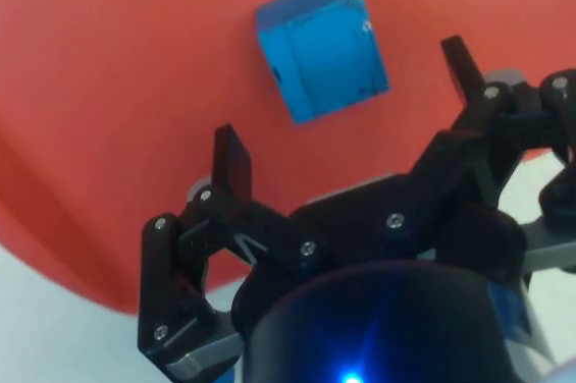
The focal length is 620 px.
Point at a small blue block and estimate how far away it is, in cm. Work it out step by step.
Pixel: (316, 36)
Edge pixels: (271, 69), (371, 28)
Size in the image = sqrt((371 - 271)**2 + (69 - 28)**2) = 108 px
Actual size ~ 4.8 cm
Depth = focal length * actual size / size in the image = 620 * 4.8 / 108 = 27.6 cm
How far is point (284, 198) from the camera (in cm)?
38.0
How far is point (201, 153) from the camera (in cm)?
36.4
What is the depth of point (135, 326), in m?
0.442
